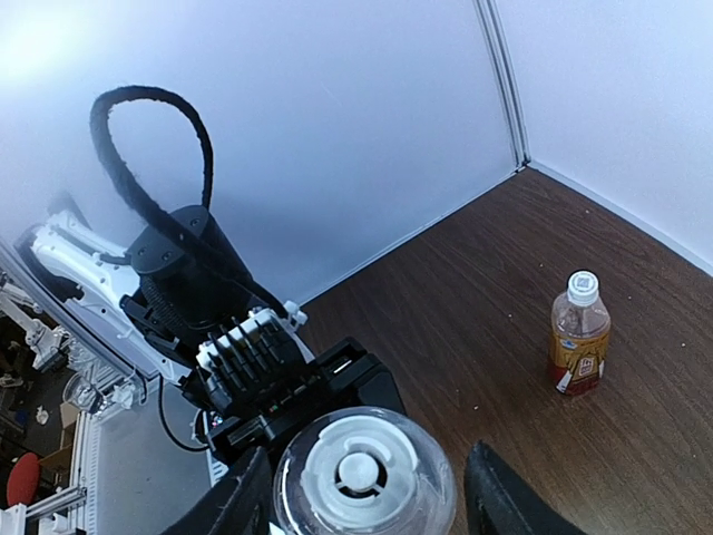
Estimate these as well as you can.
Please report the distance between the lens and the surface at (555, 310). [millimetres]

353 millimeters

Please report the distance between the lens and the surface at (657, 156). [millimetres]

444 millimeters

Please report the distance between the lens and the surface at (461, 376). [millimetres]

497 millimeters

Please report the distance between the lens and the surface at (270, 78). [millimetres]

541 millimeters

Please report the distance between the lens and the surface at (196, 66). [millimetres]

485 millimeters

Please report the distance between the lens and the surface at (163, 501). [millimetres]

504 millimeters

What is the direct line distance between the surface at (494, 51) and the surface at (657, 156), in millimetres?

383 millimeters

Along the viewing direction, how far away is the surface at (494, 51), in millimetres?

648 millimeters

